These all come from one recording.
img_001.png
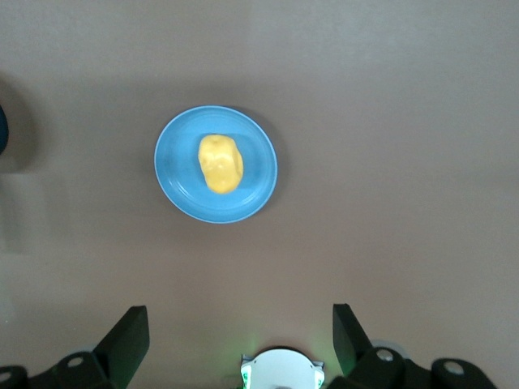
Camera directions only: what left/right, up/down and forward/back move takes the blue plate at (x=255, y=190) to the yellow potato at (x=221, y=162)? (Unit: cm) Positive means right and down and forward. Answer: (-4.9, -4.0, -6.0)
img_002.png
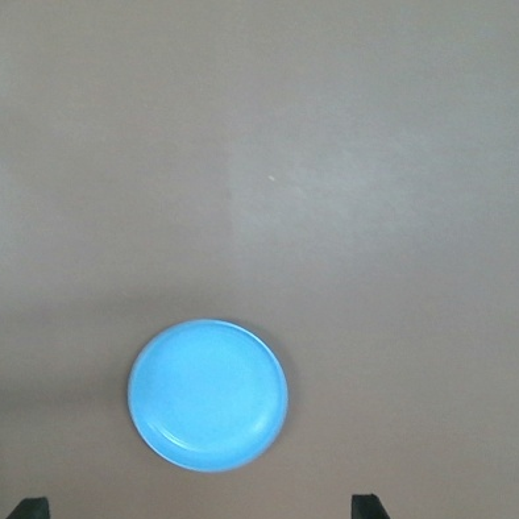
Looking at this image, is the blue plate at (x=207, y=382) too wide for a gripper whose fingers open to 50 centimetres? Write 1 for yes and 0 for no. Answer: 0
